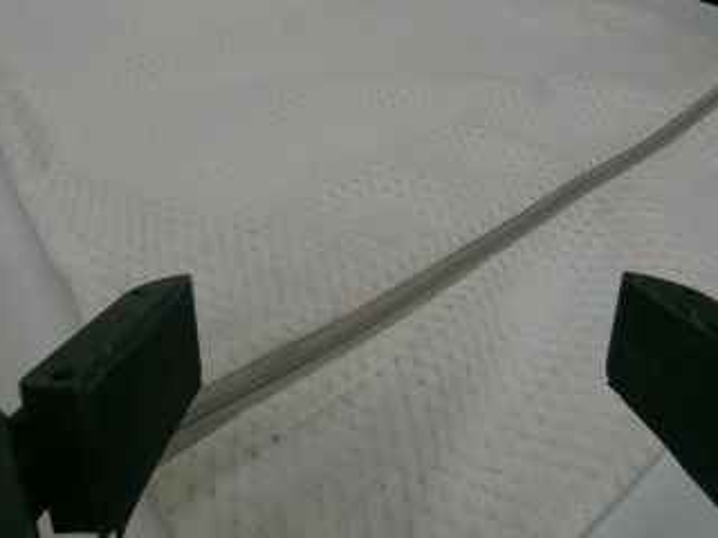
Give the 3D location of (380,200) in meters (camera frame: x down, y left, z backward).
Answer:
(-0.029, -0.009, -0.207)

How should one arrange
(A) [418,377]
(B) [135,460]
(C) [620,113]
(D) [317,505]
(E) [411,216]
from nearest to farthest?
(B) [135,460], (D) [317,505], (A) [418,377], (E) [411,216], (C) [620,113]

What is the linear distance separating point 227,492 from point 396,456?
0.154ft

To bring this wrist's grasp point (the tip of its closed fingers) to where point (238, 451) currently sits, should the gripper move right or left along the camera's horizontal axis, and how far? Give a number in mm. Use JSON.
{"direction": "left", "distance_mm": 42}

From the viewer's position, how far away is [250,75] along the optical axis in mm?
272

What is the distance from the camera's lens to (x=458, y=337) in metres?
0.17

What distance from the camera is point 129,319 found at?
7.5 centimetres

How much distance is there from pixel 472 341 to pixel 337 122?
0.450ft

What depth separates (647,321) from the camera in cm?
8.3

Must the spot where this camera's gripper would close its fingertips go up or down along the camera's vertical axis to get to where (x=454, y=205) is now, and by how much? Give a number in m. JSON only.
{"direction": "up", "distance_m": 0.035}

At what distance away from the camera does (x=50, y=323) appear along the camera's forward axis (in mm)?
161

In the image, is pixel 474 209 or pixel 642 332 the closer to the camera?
pixel 642 332

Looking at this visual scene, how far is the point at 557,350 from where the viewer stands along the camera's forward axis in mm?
163

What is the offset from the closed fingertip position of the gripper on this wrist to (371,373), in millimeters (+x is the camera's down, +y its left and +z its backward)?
(26, 4, -42)

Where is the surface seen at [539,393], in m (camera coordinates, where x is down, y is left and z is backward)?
(0.039, -0.056, -0.152)

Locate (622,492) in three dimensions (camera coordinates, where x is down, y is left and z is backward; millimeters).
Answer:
(61, -72, -134)

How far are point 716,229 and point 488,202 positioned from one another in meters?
0.10

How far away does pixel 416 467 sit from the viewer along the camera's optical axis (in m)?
0.14

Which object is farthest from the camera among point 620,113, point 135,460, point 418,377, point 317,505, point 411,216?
point 620,113

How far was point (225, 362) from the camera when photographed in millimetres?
155

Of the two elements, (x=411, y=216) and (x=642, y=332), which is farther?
(x=411, y=216)

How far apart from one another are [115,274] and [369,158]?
0.392 feet

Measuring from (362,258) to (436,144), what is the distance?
0.08 metres

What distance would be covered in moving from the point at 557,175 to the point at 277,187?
0.13 meters

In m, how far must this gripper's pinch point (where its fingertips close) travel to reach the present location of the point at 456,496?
0.06

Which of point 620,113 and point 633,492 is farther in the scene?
point 620,113

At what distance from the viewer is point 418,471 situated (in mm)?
135
